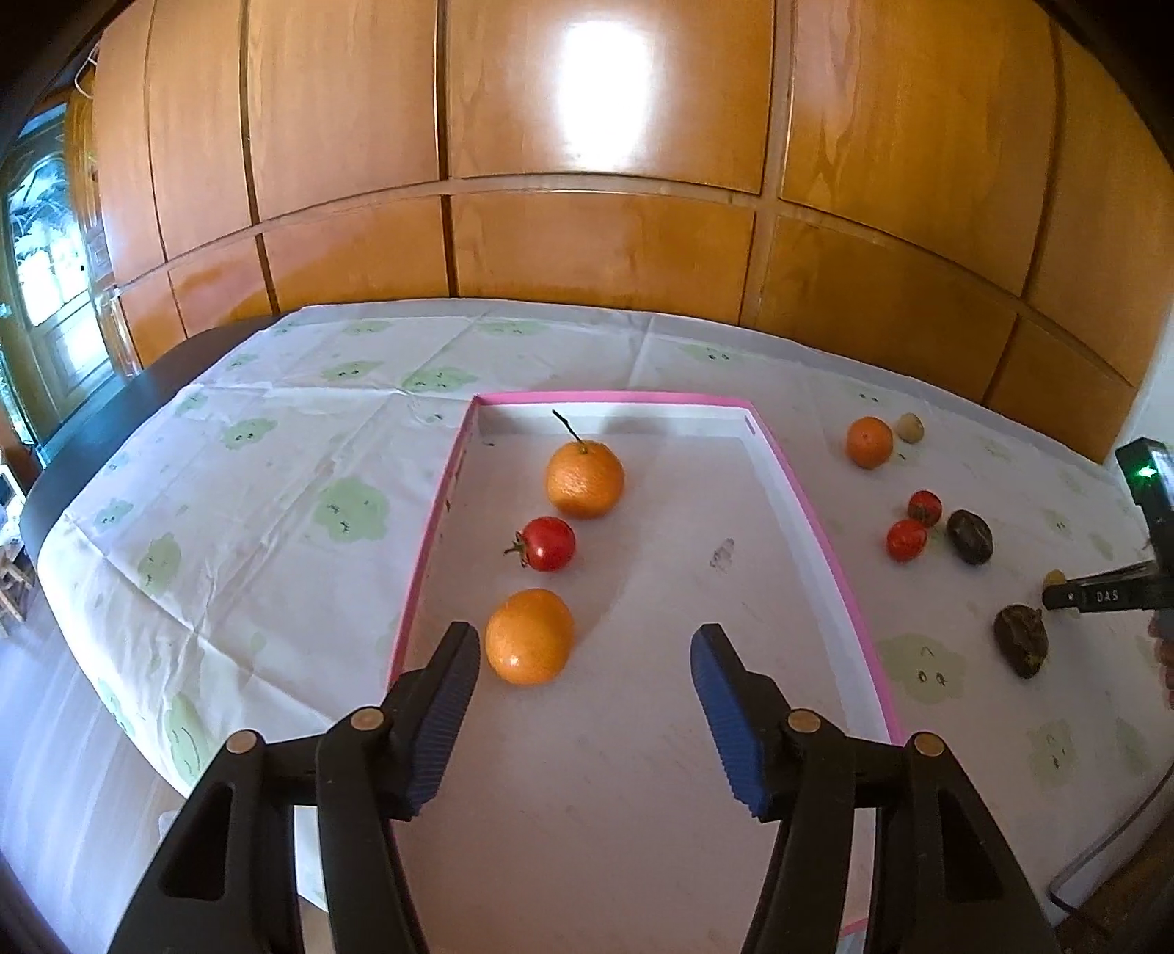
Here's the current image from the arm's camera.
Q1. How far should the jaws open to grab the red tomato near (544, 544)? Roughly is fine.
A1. approx. 1 in

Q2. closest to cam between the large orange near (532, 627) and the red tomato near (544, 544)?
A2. the large orange

